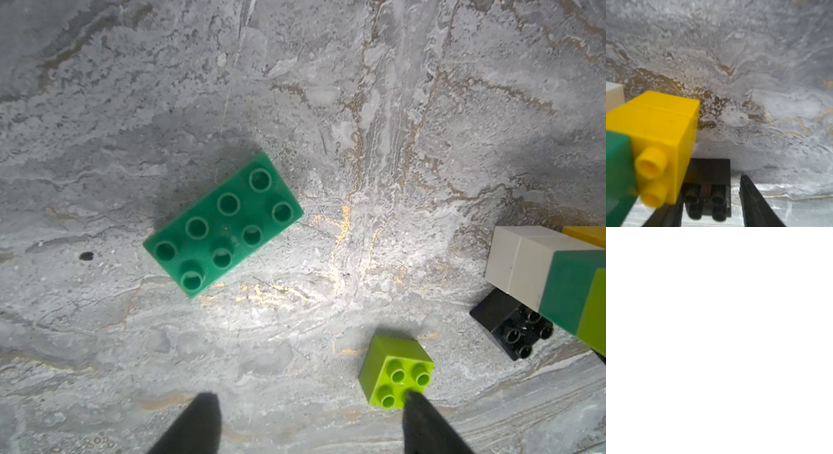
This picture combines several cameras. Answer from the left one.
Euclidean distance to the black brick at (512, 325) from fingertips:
146 millimetres
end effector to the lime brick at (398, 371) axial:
61 millimetres
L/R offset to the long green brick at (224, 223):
Left 38 millimetres
